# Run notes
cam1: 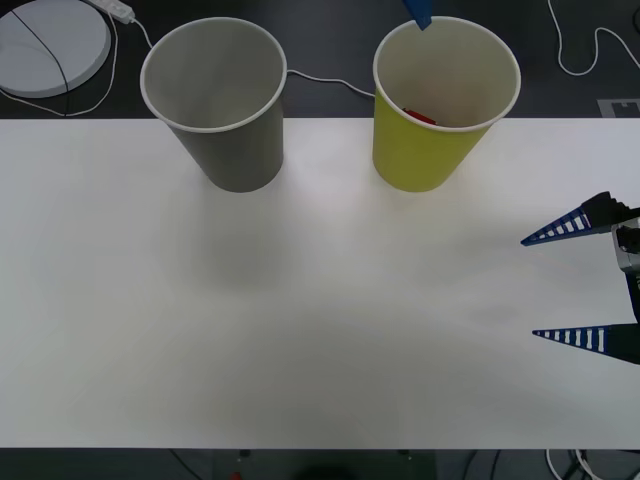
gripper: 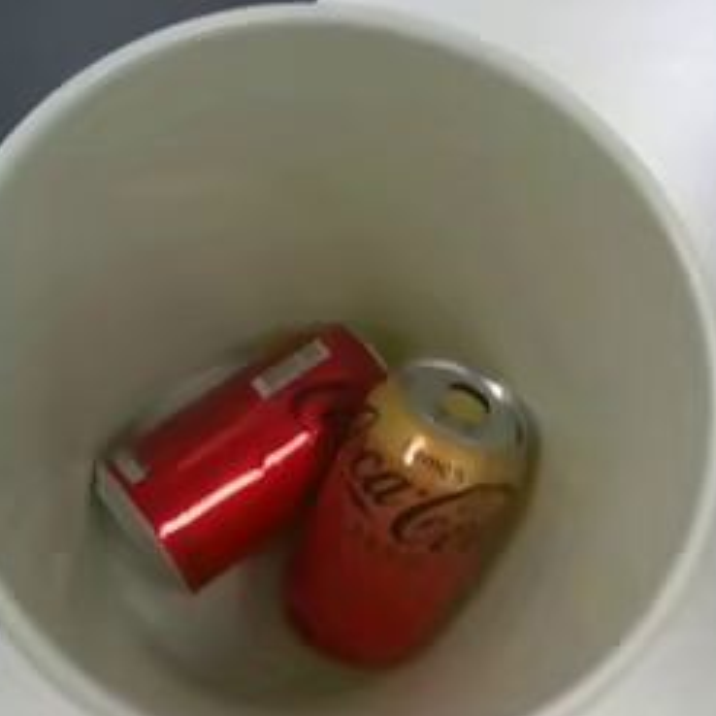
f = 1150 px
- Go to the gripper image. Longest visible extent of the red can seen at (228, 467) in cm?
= 11.6
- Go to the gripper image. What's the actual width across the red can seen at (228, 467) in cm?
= 6.1
